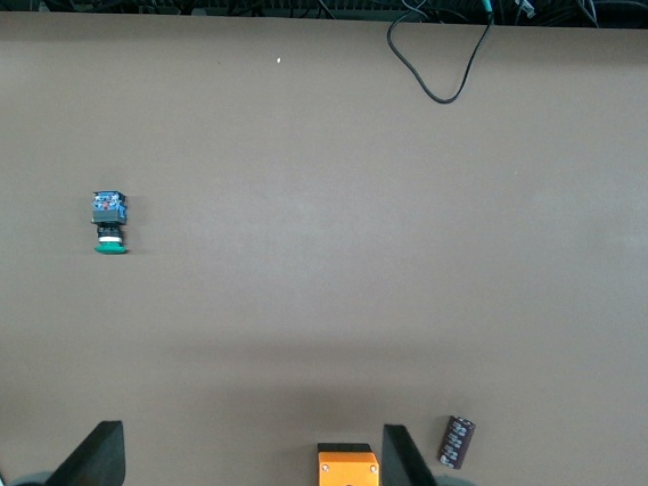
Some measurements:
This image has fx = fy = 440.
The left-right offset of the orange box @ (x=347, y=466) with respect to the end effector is 9.1 cm right.
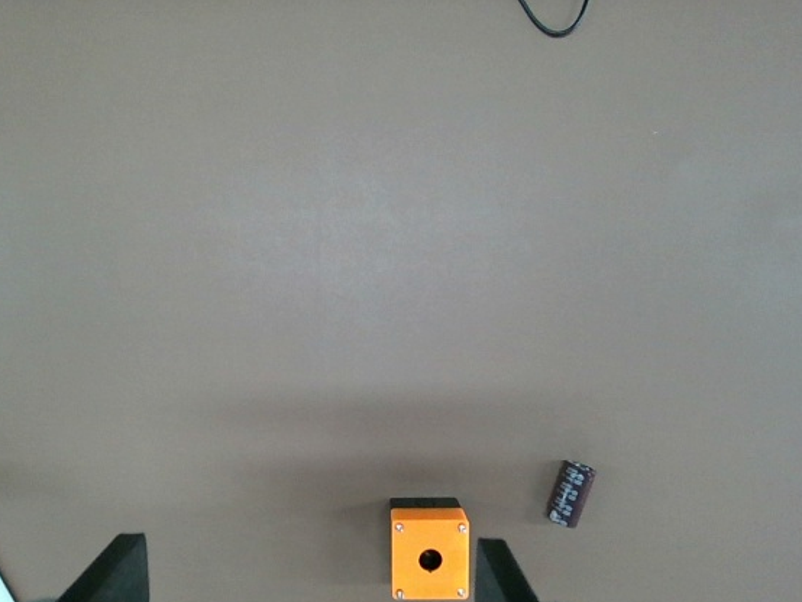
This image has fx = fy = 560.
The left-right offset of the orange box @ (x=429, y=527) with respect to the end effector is 8.6 cm right.
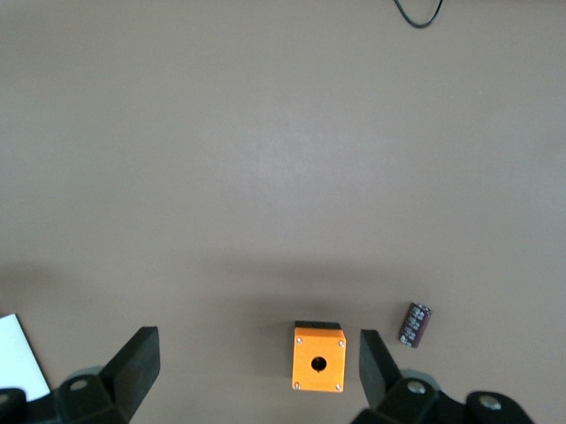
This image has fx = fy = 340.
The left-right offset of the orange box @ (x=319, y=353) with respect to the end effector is 6.3 cm right.
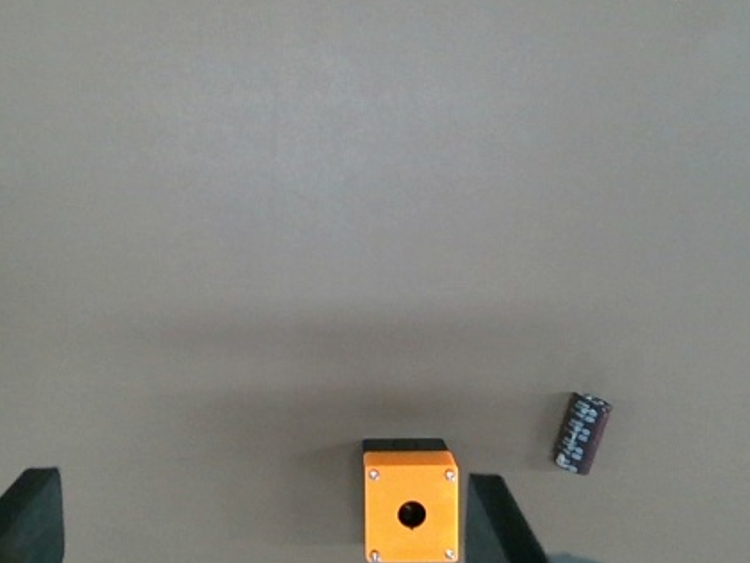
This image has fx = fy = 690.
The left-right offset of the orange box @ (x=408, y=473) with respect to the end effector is 8.8 cm right.
